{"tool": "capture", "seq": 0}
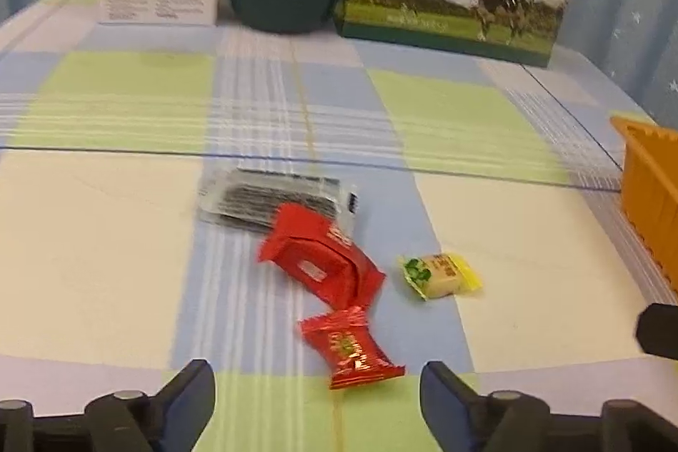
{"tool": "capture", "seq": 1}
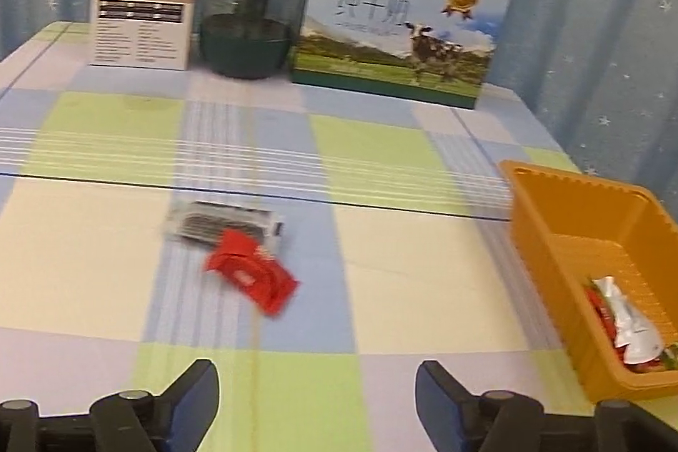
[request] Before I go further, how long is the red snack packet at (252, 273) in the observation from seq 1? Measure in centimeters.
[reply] 6.9 centimetres
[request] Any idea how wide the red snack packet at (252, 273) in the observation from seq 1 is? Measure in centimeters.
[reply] 3.5 centimetres
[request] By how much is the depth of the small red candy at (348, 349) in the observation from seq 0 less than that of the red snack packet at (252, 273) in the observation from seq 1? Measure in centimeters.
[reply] 14.5 centimetres
